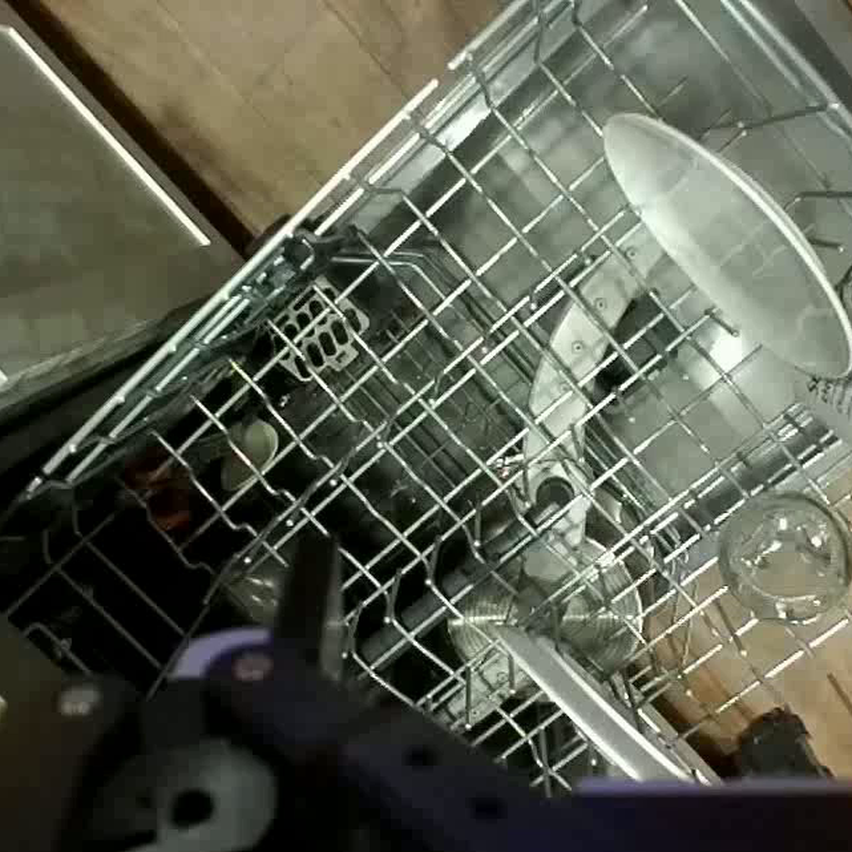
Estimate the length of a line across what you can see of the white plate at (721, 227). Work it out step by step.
Actual span ≈ 18.7 cm
Edge pixels: (622, 115), (848, 371)
Apparent span = √((848 - 622)² + (371 - 115)²) = 341 px
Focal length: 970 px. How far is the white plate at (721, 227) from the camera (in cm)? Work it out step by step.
Depth = focal length × actual span / apparent span = 970 × 18.7 / 341 = 53.2 cm
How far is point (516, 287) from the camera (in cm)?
68.5
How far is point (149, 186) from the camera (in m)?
1.092
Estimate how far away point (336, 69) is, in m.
1.187
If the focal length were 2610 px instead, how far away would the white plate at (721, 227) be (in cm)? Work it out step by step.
Depth = focal length × actual span / apparent span = 2610 × 18.7 / 341 = 143.1 cm
